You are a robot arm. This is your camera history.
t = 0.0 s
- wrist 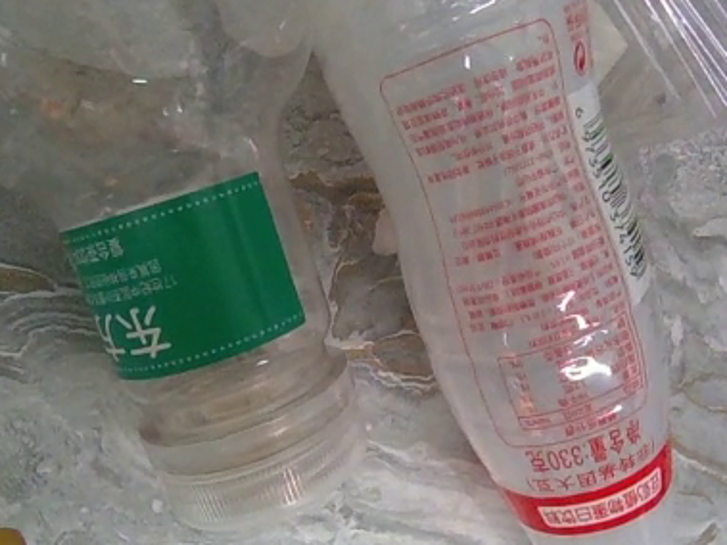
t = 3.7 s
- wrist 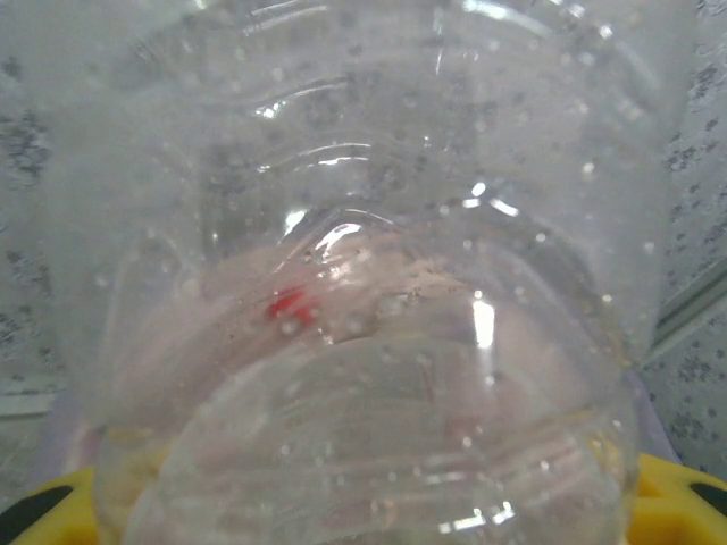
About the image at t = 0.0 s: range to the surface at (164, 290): 12.0 cm.
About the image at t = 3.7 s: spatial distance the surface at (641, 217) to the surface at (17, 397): 65.3 cm.
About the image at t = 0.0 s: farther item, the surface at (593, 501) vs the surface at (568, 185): The surface at (593, 501).
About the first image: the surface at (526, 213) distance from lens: 14.3 cm.
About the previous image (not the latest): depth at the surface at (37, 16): 10.4 cm.
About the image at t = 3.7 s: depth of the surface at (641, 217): 45.0 cm.
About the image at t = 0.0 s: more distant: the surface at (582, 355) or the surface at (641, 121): The surface at (641, 121).
